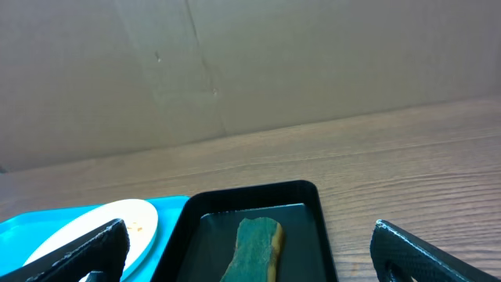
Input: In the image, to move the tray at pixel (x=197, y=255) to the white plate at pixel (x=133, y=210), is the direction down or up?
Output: up
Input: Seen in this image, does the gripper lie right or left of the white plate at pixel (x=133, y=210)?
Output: right
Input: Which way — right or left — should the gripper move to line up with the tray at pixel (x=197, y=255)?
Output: left
